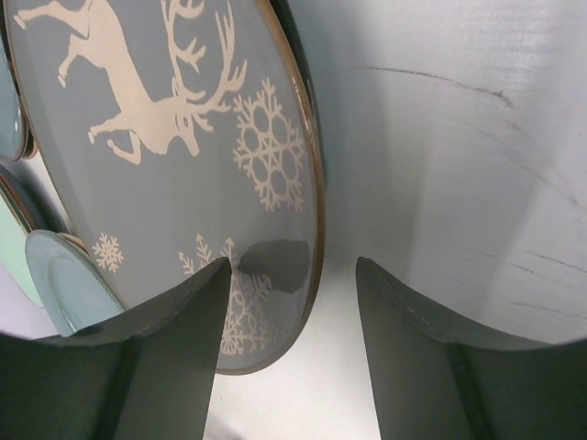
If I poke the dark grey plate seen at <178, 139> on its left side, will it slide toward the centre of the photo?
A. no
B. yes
B
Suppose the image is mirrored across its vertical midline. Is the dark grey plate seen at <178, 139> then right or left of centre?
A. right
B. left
A
